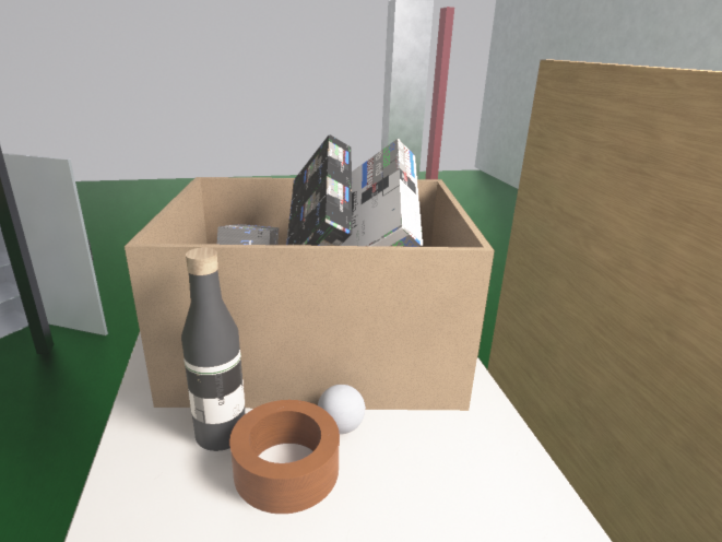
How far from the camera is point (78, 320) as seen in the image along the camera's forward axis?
2363 mm

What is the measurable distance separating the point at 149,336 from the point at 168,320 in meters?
0.033

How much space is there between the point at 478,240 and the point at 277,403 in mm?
295

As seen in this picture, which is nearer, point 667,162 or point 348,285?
point 348,285

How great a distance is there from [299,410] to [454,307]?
21.1 cm

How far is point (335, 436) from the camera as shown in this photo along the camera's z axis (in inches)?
20.51

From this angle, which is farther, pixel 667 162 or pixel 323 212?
pixel 667 162

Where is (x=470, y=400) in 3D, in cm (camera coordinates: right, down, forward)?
(13.7, 16.3, 63.3)

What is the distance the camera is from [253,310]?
0.566 meters

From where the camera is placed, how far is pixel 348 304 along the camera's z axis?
1.862 feet

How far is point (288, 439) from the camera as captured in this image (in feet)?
1.875

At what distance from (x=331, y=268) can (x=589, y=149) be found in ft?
1.953

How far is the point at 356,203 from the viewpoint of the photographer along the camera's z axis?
25.90 inches

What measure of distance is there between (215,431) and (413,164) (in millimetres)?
418

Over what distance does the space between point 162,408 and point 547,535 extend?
457 mm

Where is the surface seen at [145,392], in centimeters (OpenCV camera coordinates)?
(-28.4, 16.1, 64.3)

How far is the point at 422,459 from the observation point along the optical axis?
22.11 inches

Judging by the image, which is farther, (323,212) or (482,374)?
(482,374)

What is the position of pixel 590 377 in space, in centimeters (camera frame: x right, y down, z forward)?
(41.8, 19.5, 93.1)

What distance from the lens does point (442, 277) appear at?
21.97 inches

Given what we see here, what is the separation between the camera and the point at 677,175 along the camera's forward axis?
71.9 centimetres
